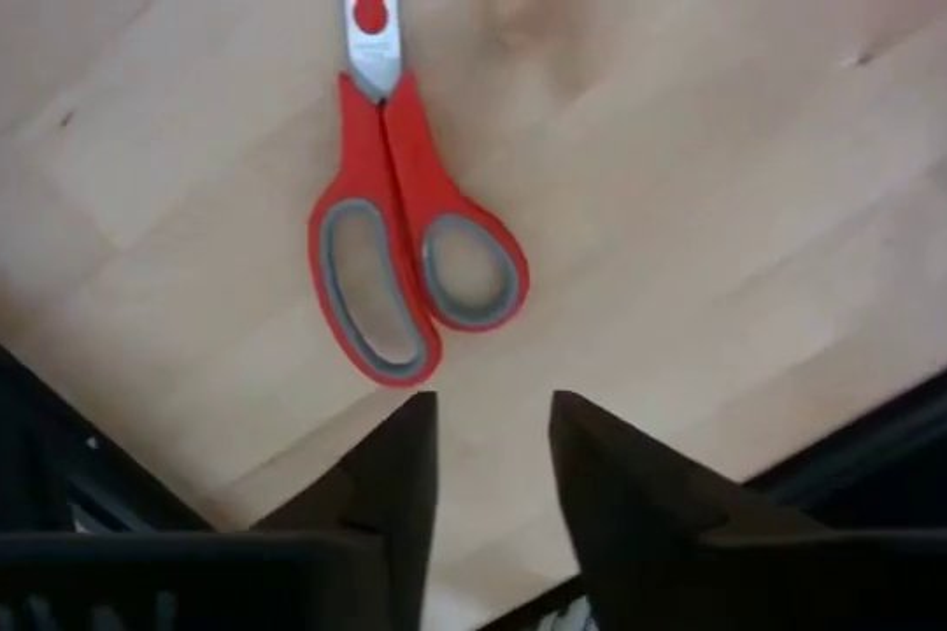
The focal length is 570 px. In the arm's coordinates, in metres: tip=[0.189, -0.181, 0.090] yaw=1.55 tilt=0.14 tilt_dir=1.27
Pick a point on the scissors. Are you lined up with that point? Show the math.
Scissors: at (393, 184)
Going straight down, the gripper lands at: (430, 276)
Offset right in the image ≈ -0.012 m
Offset up in the image ≈ 0.031 m
Image right, in the arm's axes = (cos(yaw), sin(yaw)) = (cos(1.55), sin(1.55)) = (0.021, 1.000)
Image up, in the arm's axes = (-sin(yaw), cos(yaw)) = (-1.000, 0.021)
Move = offset right * image right + offset up * image up = -0.012 * (0.021, 1.000) + 0.031 * (-1.000, 0.021) = (-0.031, -0.011) m
Target = tip + move = (0.189, -0.181) + (-0.031, -0.011) = (0.158, -0.192) m
Length of the move = sqrt((-0.031)^2 + (-0.011)^2) = 0.033 m
Lined up (within 0.02 m)? 0.033 >= 0.02, so no
